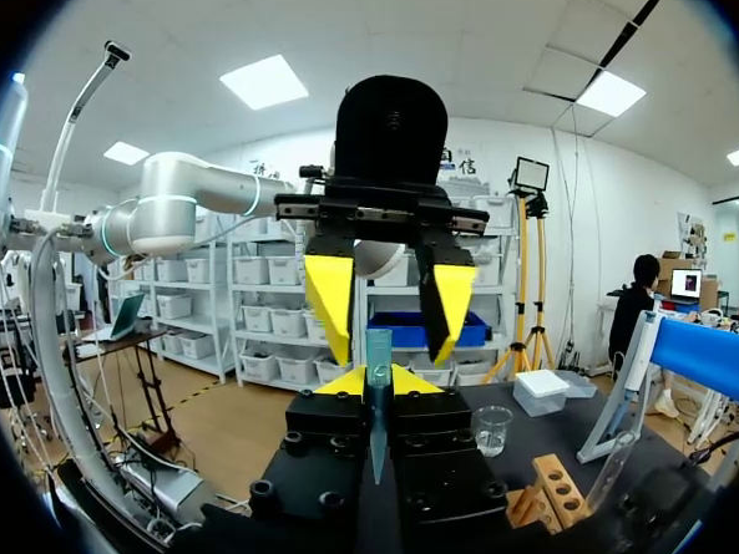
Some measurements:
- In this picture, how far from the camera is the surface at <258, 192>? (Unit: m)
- 0.52 m from the camera.
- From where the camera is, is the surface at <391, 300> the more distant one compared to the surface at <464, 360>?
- yes
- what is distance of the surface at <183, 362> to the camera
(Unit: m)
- It's about 2.28 m away.
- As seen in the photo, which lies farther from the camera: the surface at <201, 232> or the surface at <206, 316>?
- Probably the surface at <206, 316>.
